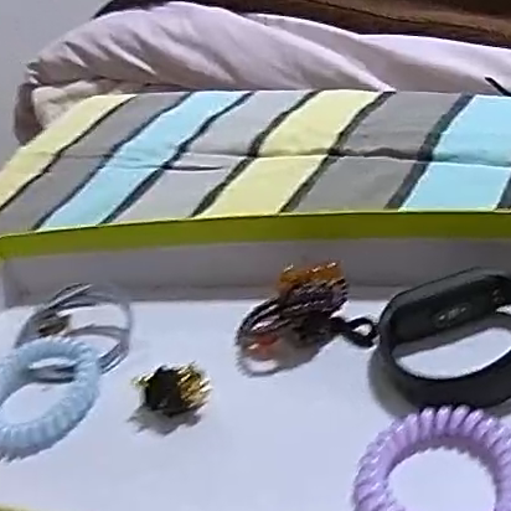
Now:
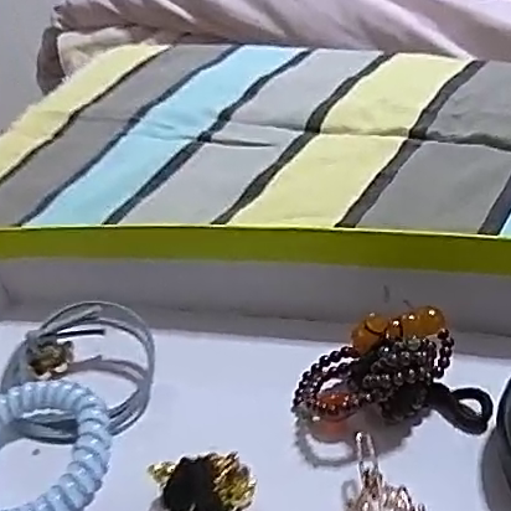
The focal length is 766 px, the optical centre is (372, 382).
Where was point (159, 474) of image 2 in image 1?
[139, 383]
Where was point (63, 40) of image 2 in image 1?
[38, 94]
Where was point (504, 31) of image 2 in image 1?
[419, 66]
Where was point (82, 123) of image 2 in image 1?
[65, 160]
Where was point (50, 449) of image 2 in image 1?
[54, 387]
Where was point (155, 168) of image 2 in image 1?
[129, 190]
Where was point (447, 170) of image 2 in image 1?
[356, 176]
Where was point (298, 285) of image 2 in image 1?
[238, 260]
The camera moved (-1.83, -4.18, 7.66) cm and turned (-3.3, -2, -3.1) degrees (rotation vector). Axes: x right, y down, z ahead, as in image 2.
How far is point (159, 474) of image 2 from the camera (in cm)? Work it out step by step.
Match in image 1: (139, 383)
Lens distortion: too large to triangulate
Estimated depth ≈ 18.4 cm
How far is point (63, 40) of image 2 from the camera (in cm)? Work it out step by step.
Match in image 1: (38, 94)
Lens distortion: too large to triangulate
Estimated depth ≈ 67.5 cm
